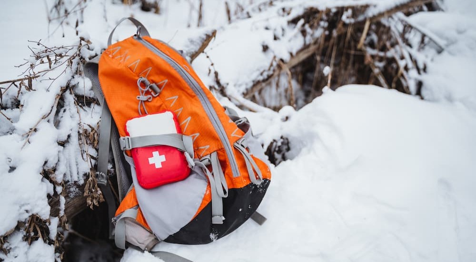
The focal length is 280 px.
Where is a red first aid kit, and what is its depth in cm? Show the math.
Position in the image: (157, 156)
Edges: (149, 114), (163, 183)
Apparent size = √((163 − 149)² + (183 − 114)²) = 70 px
Real size ≈ 14.1 cm
Depth = focal length × real size ÷ apparent size = 280 × 14.1 ÷ 70 = 56.4 cm
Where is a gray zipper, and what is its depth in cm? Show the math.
Position in the image: (202, 101)
Edges: (136, 35), (238, 175)
Apparent size = √((238 − 136)² + (175 − 35)²) = 173 px
Real size ≈ 36.7 cm
Depth = focal length × real size ÷ apparent size = 280 × 36.7 ÷ 173 = 59.4 cm
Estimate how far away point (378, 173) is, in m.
0.677
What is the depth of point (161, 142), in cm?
56.3
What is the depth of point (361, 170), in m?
0.682
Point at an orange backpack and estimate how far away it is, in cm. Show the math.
Position in the image: (201, 141)
Edges: (121, 21), (218, 238)
Apparent size = √((218 − 121)² + (238 − 21)²) = 238 px
Real size ≈ 49.2 cm
Depth = focal length × real size ÷ apparent size = 280 × 49.2 ÷ 238 = 57.9 cm
